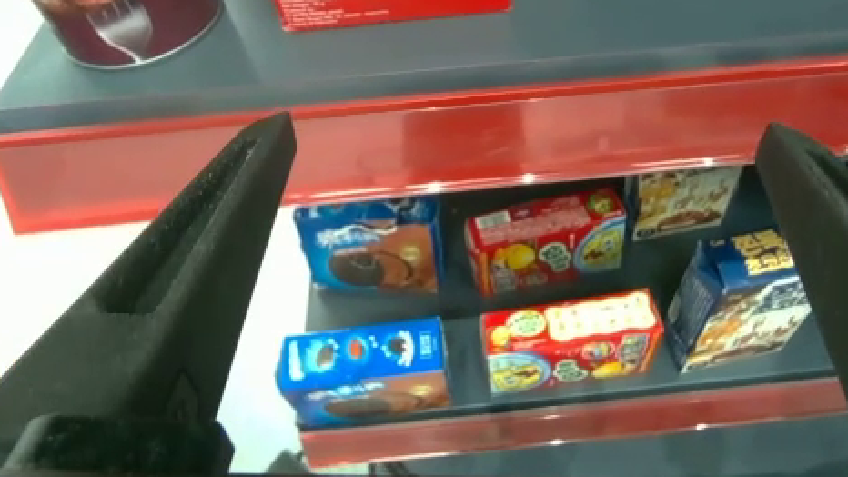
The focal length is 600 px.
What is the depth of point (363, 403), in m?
0.46
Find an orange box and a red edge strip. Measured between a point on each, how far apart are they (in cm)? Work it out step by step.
Orange box: pixel (577, 339), depth ≈ 45.1 cm
Red edge strip: pixel (699, 410), depth ≈ 49.5 cm
Difference across the image ≈ 13.1 cm
Depth difference = 49.5 - 45.1 = 4.4 cm
Total distance = √(difference across the image² + depth difference²) = √(13.1² + 4.4²) = 13.8 cm
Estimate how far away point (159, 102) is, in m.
0.20
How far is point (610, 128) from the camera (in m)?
0.21
